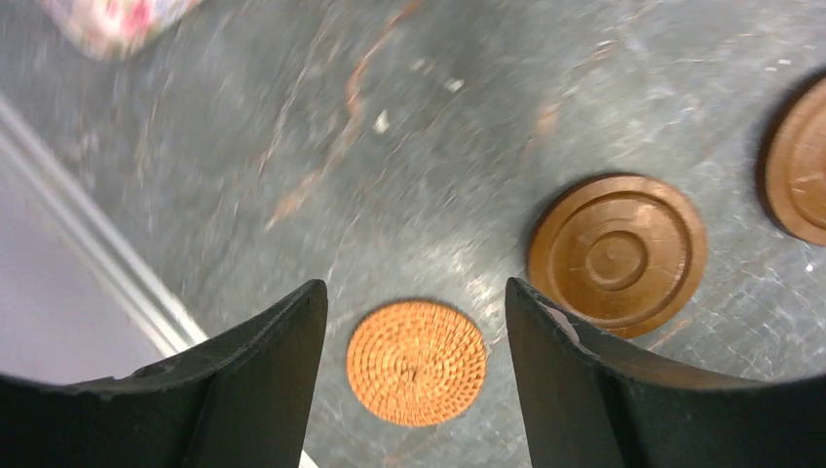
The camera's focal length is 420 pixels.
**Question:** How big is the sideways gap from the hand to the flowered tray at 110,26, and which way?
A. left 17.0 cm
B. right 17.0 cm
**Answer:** A

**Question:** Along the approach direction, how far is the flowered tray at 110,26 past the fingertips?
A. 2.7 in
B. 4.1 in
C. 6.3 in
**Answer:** C

